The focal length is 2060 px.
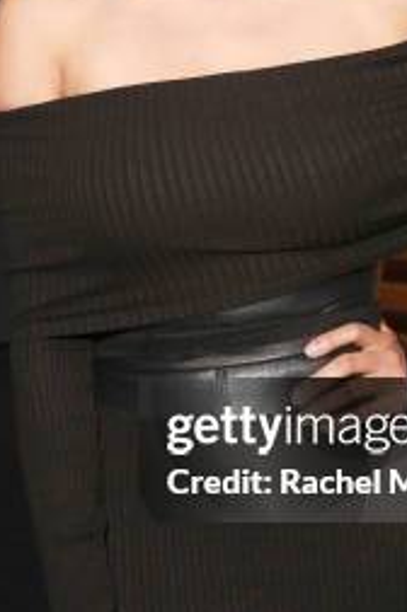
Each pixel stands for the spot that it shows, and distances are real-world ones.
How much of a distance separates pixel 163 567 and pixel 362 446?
0.74 ft

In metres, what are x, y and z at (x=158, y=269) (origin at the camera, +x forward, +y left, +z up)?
(1.92, 0.04, 0.03)

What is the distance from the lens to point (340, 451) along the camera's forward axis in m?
1.99

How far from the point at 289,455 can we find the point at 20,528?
142cm

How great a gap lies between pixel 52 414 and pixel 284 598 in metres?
0.28

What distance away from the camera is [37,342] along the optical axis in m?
1.93

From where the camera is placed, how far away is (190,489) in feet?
6.38

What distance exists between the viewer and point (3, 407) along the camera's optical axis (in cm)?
324

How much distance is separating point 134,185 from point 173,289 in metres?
0.11

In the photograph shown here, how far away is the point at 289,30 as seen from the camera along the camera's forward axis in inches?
77.1

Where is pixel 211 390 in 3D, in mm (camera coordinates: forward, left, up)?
(1913, -8, -78)

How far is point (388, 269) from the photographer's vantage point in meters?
3.06

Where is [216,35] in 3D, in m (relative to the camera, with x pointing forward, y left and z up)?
(1.95, -0.01, 0.26)

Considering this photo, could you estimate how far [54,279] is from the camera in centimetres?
193

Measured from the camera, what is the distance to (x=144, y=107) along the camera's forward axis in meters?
1.91

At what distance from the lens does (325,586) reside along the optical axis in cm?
198

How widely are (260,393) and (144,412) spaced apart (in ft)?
0.36

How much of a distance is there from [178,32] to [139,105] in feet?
0.29
